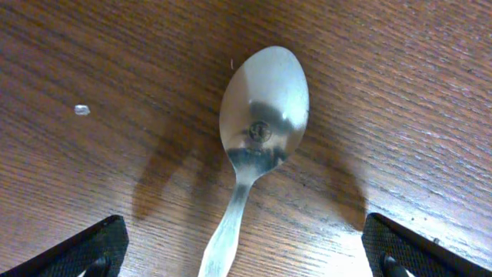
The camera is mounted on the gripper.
* **finger alignment to the loose spoon at pixel 264,115:** 1 centimetre right, 4 centimetres up
